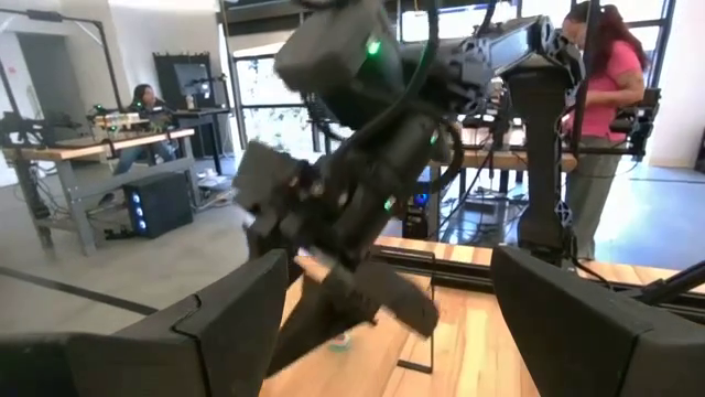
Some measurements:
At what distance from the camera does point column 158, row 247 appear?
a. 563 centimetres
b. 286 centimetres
b

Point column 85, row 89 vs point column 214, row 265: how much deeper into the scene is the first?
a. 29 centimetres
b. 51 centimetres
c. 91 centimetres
c

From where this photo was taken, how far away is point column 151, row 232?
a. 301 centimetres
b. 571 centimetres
a

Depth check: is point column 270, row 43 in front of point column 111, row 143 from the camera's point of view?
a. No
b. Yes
a

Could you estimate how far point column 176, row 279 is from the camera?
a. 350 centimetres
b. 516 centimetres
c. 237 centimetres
c

